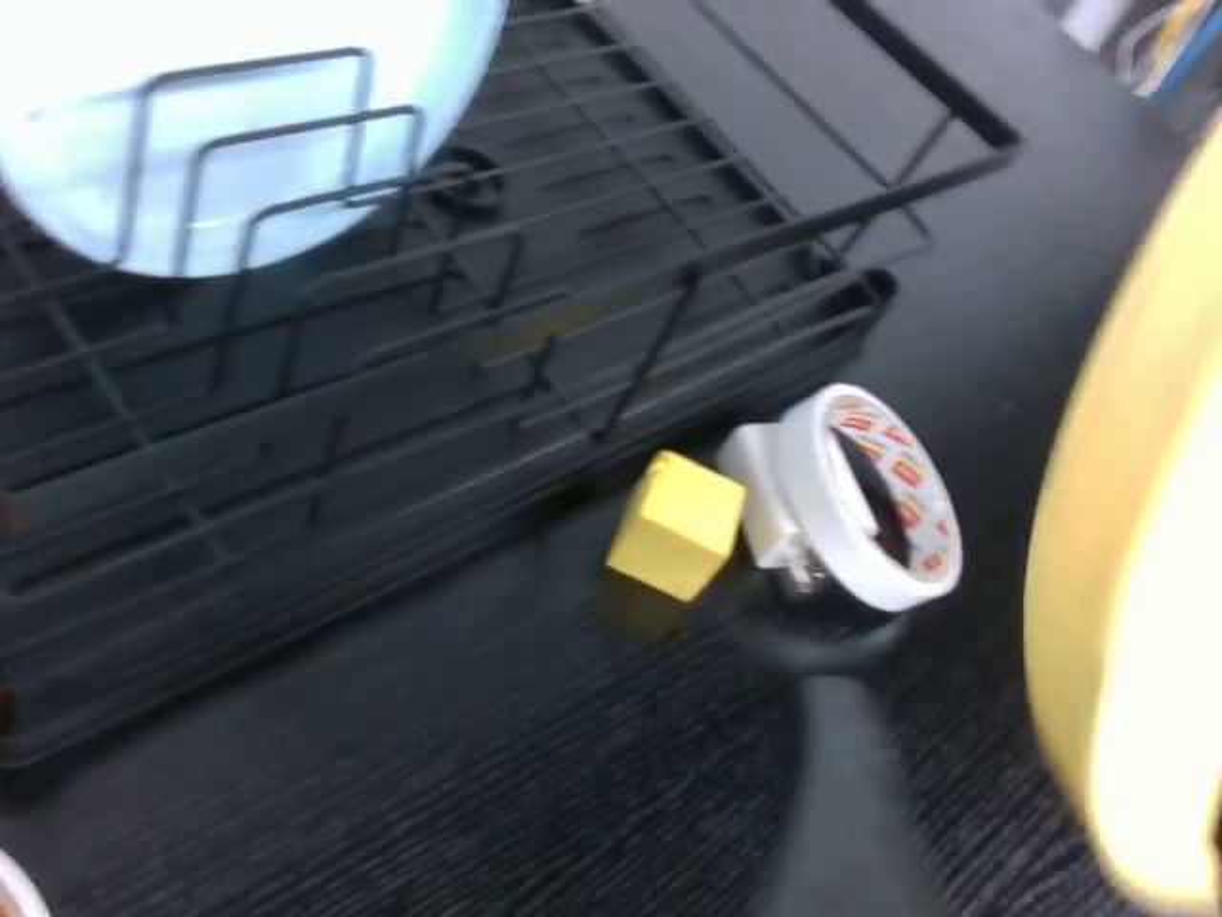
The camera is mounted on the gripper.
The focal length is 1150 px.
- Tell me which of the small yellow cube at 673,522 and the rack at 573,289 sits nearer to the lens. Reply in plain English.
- In the depth comparison of the small yellow cube at 673,522 and the rack at 573,289, the closer one is the small yellow cube.
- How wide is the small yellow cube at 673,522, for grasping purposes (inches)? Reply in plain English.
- The physical width of the small yellow cube at 673,522 comes out to 1.7 in.
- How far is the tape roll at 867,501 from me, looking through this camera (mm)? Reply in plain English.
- The tape roll at 867,501 lies at roughly 510 mm from the camera.
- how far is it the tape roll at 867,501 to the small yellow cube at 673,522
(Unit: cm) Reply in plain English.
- Straight-line distance, the tape roll at 867,501 to the small yellow cube at 673,522: 12.2 cm.
